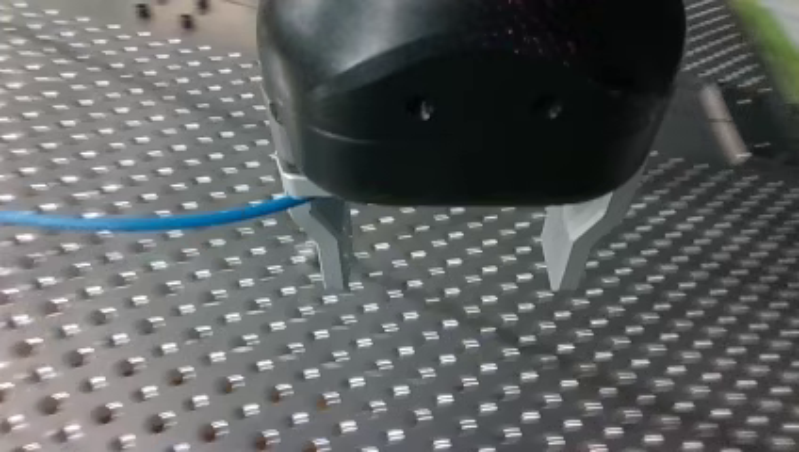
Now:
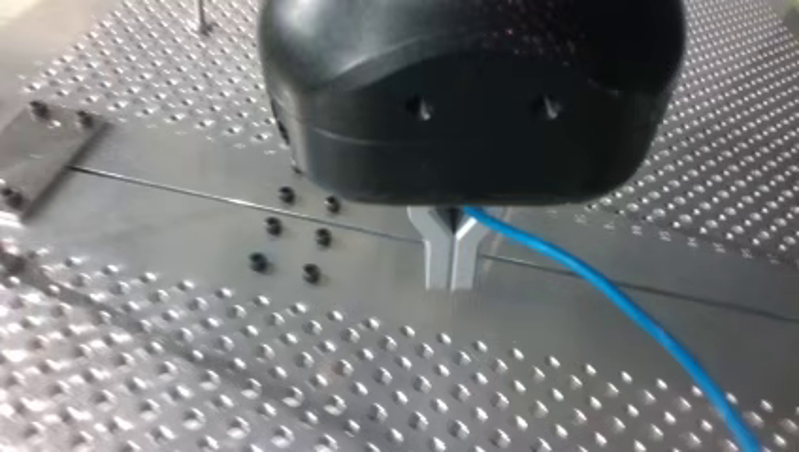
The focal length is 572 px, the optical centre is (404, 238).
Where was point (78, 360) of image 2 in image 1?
out of view
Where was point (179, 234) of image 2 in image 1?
out of view
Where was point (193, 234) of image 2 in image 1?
out of view
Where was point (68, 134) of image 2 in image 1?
out of view
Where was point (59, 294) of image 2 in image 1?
out of view
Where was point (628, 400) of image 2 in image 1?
hidden
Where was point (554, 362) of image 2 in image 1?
hidden
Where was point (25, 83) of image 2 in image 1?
out of view
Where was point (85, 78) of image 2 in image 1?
out of view
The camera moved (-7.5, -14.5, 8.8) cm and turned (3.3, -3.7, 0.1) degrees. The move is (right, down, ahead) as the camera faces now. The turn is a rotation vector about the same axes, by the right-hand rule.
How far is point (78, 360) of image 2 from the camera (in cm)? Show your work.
Same point in image 1: out of view, so can't triangulate
Depth ~ 26.7 cm
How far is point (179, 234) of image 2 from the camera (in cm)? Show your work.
Same point in image 1: out of view, so can't triangulate
Depth ~ 33.1 cm
